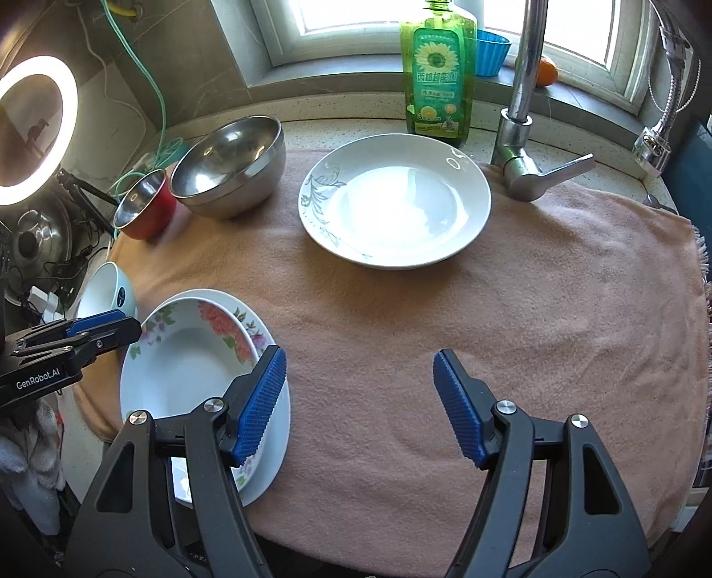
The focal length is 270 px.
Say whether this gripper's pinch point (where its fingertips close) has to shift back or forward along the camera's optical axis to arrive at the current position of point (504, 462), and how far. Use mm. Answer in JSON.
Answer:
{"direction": "back", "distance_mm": 79}

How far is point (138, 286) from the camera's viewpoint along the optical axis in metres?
0.28

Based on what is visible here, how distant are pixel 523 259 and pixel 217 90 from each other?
598 mm

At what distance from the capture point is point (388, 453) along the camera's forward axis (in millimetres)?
170

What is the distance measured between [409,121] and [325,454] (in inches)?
15.49

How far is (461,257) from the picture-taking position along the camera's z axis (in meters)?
0.23

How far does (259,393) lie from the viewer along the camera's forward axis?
86mm

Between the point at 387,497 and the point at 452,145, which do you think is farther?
the point at 452,145

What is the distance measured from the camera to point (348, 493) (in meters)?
0.16

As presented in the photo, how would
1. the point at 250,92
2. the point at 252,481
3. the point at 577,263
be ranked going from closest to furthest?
the point at 252,481, the point at 577,263, the point at 250,92

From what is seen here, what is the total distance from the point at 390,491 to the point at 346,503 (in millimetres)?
35

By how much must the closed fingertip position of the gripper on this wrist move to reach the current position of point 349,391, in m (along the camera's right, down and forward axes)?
(-0.007, 0.046, 0.066)

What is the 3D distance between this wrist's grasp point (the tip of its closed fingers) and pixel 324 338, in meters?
0.09

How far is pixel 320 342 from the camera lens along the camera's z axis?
0.21 m

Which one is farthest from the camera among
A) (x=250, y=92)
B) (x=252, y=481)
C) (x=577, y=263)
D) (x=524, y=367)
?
(x=250, y=92)

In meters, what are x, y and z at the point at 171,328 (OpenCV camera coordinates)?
(-0.173, 0.044, 0.210)

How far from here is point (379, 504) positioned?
0.15 m

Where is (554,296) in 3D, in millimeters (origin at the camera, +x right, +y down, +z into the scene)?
(174, 14, 198)

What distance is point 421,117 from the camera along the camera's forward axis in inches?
12.18

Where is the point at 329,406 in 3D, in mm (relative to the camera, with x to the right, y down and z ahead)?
(-21, 95, 191)

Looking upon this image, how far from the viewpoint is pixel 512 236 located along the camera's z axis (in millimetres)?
229

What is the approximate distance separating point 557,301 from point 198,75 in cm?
68.0

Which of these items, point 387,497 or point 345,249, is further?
point 345,249

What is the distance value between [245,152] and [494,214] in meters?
0.29

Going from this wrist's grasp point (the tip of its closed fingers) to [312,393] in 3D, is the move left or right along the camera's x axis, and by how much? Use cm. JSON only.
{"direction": "left", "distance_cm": 3.6}

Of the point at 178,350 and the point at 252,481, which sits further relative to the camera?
the point at 178,350

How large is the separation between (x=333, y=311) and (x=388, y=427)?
102 mm
